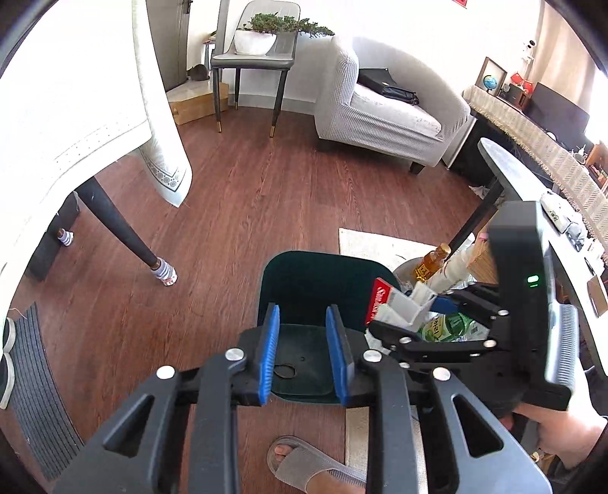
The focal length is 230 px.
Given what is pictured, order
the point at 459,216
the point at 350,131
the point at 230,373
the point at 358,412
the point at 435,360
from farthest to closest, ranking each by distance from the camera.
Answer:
the point at 459,216 → the point at 350,131 → the point at 358,412 → the point at 435,360 → the point at 230,373

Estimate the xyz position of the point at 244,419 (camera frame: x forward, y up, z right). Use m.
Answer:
(0.414, -0.376, -0.130)

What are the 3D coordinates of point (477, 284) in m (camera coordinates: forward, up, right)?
(0.171, -0.031, 0.163)

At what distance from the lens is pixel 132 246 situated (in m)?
0.402

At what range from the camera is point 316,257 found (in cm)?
37.0

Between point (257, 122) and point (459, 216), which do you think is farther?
point (257, 122)

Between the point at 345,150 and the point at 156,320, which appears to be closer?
the point at 156,320

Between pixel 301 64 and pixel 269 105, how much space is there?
0.385m

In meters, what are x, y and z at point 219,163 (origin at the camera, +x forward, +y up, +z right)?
(0.926, 0.383, -0.364)

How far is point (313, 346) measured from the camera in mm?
540

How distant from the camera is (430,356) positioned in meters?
0.122

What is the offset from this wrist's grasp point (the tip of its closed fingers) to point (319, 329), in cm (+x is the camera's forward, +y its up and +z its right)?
(43.9, -16.2, 4.3)

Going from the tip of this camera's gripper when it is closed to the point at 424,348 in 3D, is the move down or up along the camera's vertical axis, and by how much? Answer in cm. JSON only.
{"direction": "down", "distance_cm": 2.8}

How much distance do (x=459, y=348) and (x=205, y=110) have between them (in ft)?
5.280

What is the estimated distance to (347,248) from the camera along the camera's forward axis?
75.4 cm

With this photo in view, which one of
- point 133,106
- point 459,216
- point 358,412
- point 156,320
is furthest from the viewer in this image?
point 459,216

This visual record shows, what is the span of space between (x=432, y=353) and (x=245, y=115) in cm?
156.1

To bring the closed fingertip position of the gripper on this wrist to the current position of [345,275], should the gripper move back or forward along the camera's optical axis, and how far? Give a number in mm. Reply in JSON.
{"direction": "forward", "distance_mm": 276}

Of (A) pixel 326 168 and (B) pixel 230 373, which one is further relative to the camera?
(A) pixel 326 168

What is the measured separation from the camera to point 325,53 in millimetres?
1046

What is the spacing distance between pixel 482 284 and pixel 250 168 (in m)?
0.940

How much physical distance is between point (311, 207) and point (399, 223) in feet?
1.200

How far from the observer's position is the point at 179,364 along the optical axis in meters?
0.457

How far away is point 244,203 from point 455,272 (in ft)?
2.260

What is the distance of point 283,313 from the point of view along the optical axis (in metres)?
0.533

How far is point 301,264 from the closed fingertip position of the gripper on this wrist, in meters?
0.252

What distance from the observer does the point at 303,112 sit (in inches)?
56.63
